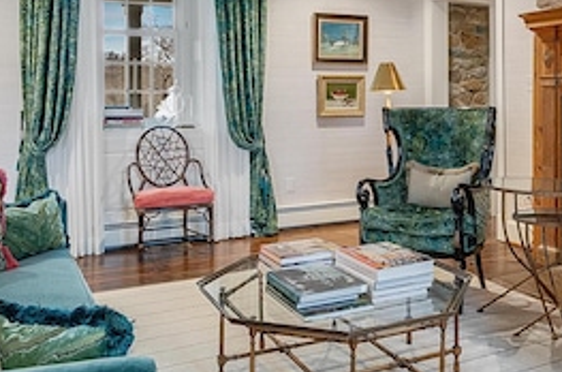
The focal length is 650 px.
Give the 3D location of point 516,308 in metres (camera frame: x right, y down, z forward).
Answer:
(1.31, 0.68, 3.59)

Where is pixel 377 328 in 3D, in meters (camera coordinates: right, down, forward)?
(0.33, 0.47, 2.23)

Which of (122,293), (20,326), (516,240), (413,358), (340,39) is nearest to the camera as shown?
(20,326)

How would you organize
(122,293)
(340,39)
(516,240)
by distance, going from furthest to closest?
1. (340,39)
2. (516,240)
3. (122,293)

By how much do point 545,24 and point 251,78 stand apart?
2486mm

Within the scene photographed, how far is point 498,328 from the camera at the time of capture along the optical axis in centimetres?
332

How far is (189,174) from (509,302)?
120 inches

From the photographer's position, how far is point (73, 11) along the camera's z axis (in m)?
5.07

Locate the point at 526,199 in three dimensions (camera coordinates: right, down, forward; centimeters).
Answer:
(195, 11, 501)

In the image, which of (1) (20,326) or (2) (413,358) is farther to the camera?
(2) (413,358)

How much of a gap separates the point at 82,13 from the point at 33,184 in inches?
52.7

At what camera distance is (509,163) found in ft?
16.8

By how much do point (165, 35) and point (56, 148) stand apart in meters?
1.32

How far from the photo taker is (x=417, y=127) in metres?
4.33

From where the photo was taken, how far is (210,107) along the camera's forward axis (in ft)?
18.5

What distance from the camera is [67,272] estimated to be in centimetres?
296

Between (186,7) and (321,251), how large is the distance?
3.55 meters

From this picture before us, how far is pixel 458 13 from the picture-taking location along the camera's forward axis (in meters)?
6.93

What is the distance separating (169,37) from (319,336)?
13.3 feet

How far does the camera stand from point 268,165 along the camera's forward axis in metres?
5.83

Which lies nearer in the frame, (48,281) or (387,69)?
(48,281)

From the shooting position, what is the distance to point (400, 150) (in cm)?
434

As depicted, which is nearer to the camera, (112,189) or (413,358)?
(413,358)
